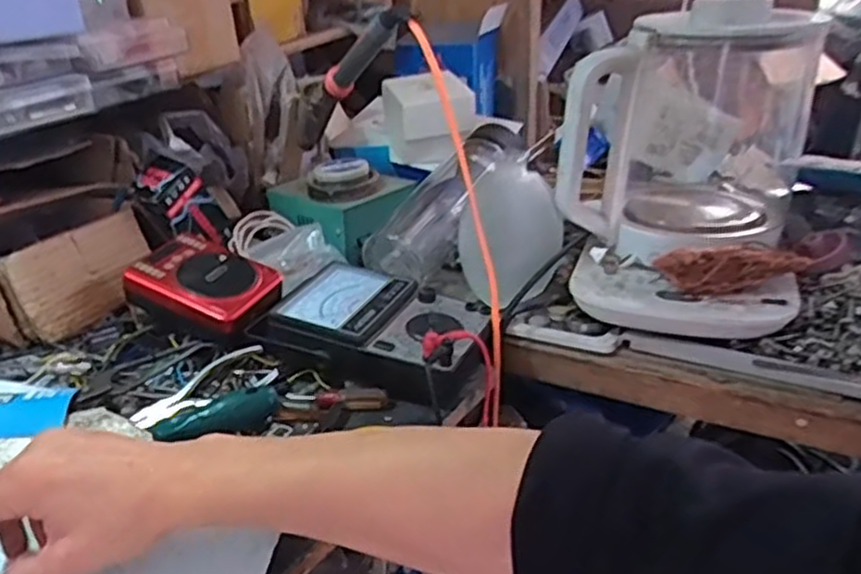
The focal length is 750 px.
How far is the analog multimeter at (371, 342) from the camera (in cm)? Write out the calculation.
Opposite edges: (282, 298), (483, 381)
Real size ≈ 18.3 cm
Size in pixels = √((483 - 282)² + (381 - 298)²) = 217 px
Distance = focal length × real size / size in pixels = 750 × 18.3 / 217 = 63.2 cm
